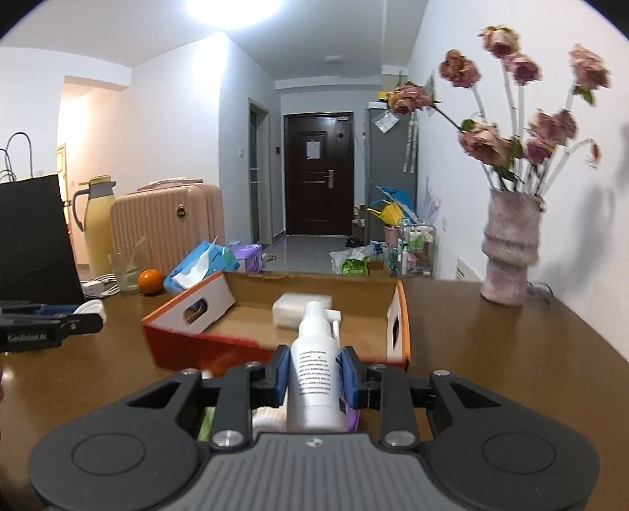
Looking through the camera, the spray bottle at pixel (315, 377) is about twelve centimetres away.
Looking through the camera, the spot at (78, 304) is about fifty-three centimetres away.
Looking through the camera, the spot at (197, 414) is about eight centimetres away.
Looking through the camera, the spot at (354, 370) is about eleven centimetres away.
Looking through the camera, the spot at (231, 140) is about two hundred eighty-three centimetres away.
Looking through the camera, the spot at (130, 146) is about two hundred sixty-six centimetres away.
